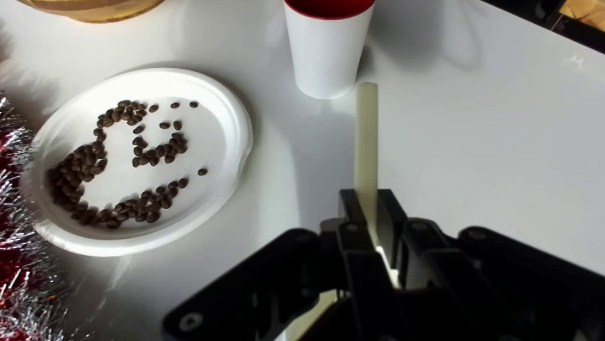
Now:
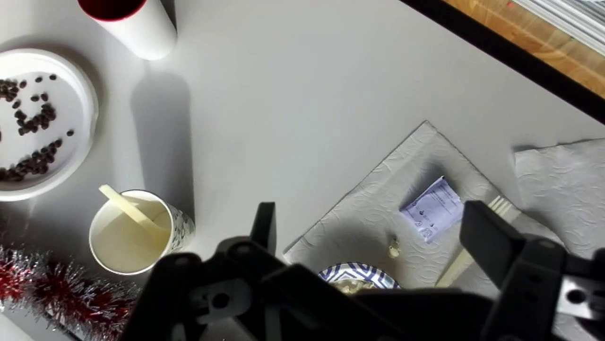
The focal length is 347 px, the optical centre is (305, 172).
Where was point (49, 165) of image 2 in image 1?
[163, 211]
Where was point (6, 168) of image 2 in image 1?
[100, 208]
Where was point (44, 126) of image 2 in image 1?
[169, 159]
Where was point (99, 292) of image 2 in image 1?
out of view
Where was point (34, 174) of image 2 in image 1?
[138, 221]
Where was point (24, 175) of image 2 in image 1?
[122, 221]
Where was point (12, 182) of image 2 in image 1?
[103, 229]
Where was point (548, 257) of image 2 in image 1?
on the gripper
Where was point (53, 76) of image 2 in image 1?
[194, 104]
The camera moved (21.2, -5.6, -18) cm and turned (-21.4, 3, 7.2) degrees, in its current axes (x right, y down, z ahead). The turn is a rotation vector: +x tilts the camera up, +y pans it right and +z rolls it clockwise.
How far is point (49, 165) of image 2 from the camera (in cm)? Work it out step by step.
Match in image 1: (163, 211)
Lens distortion: small
Corrected for the turn = (163, 211) rotated by (21.4, -3, -7.2) degrees = (136, 99)
Disparity in x = 136 − 49 = 87 px
Pixels from centre = 136 − 305 = -169 px
Depth = (focal length × move right − pixels from centre × move ahead) / disparity = (347 × 21.2 − (-169) × (-18)) / 87 = (7356.4 − 3042) / 87 = 4314.4 / 87 = 49.6 cm
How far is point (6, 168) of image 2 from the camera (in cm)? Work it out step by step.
Match in image 1: (100, 208)
Lens distortion: small
Corrected for the turn = (100, 208) rotated by (21.4, -3, -7.2) degrees = (69, 104)
Disparity in y = 104 − 168 = -64 px
Pixels from centre = 104 − 172 = -68 px
Depth = (focal length × move down − pixels from centre × move ahead) / disparity = (347 × (-5.6) − (-68) × (-18)) / (-64) = (-1943.2 − 1224) / (-64) = -3167.2 / (-64) = 49.5 cm
